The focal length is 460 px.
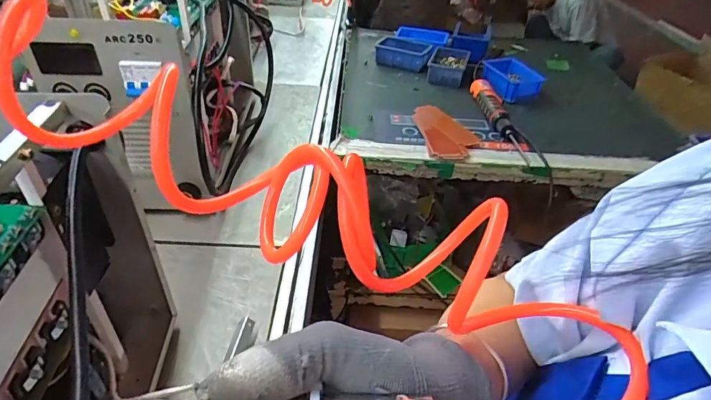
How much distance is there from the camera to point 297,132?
983 millimetres

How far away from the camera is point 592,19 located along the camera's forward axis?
7.695 ft

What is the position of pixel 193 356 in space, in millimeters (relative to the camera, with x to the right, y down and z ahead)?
(-196, 190, 553)

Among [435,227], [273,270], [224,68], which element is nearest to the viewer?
[273,270]

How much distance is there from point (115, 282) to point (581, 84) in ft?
3.765

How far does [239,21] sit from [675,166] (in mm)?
865

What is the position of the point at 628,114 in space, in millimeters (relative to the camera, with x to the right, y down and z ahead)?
(674, -210, 1125)

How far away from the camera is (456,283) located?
115.0 centimetres

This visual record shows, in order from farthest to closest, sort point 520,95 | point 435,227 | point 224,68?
point 435,227 → point 520,95 → point 224,68

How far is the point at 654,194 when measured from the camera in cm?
23.5

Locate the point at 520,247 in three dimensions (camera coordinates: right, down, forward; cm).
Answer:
(43.4, 12.6, 120.1)

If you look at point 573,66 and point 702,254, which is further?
point 573,66

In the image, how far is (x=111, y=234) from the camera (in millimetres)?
485

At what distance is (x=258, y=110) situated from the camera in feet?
3.062

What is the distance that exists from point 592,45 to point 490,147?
72.54 inches

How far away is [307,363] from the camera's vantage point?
178 mm

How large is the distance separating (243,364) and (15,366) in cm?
28.3

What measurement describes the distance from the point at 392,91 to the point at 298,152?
0.882 m

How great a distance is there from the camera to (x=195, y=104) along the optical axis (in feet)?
2.110

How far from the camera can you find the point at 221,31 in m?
0.937

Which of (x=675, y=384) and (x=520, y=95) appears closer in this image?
(x=675, y=384)

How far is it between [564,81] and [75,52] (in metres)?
1.072

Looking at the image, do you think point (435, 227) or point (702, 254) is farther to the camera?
point (435, 227)
